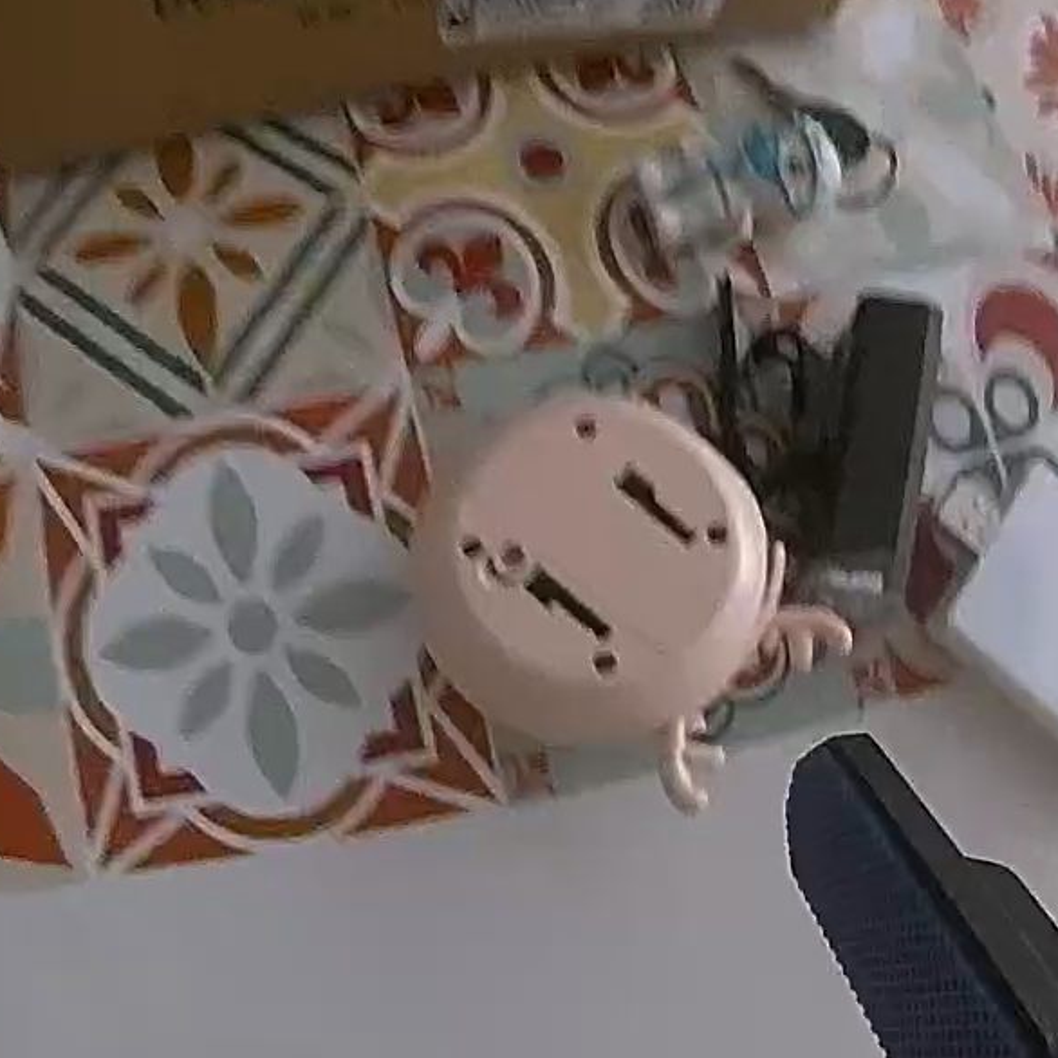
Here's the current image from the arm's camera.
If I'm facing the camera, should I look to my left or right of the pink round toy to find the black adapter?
left
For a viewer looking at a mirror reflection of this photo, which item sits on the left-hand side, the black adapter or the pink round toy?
the black adapter
